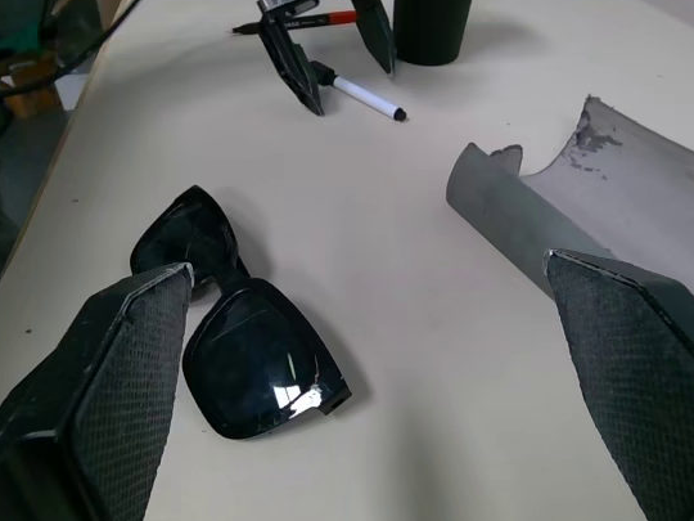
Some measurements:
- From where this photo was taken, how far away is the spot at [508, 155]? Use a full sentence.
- The distance between the camera and the spot at [508, 155] comes out to 28.8 cm.
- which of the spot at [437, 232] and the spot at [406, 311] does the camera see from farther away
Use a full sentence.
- Of the spot at [437, 232] and the spot at [406, 311], the camera is farther from the spot at [437, 232].
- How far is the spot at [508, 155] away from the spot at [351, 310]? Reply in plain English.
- Straight-line distance, the spot at [508, 155] to the spot at [351, 310]: 13.4 cm.
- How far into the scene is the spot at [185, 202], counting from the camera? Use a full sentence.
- The range from the camera to the spot at [185, 202] is 24.5 cm.
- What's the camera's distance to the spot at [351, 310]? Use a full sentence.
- The depth of the spot at [351, 310] is 23.0 cm.
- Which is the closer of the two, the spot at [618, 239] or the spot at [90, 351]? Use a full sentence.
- Between the spot at [90, 351] and the spot at [618, 239], the nearer to the camera turns out to be the spot at [90, 351].
